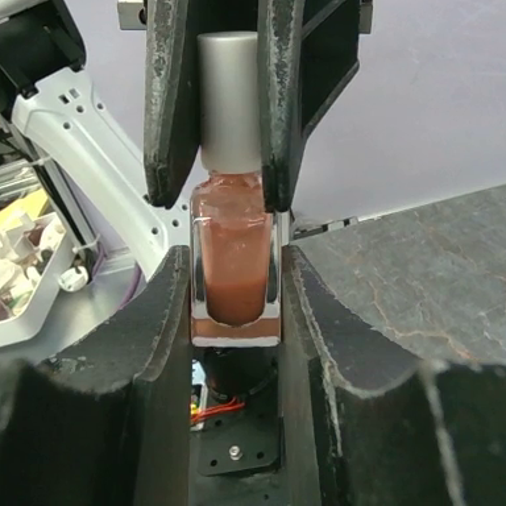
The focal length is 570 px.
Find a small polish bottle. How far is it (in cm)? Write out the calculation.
Position in the image: (231, 222)
Opposite edges: (216, 34), (240, 325)
Apparent size = sqrt((240 - 216)^2 + (325 - 34)^2) = 292 px
Actual size: about 6.1 cm
Depth = focal length * actual size / apparent size = 570 * 6.1 / 292 = 11.9 cm
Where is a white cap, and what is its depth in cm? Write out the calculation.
Position in the image: (227, 48)
Opposite edges: (227, 32), (232, 173)
Apparent size = sqrt((232 - 227)^2 + (173 - 32)^2) = 141 px
Actual size: about 3.0 cm
Depth = focal length * actual size / apparent size = 570 * 3.0 / 141 = 12.1 cm
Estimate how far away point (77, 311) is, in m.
0.749
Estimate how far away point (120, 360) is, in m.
0.077
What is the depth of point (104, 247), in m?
0.843
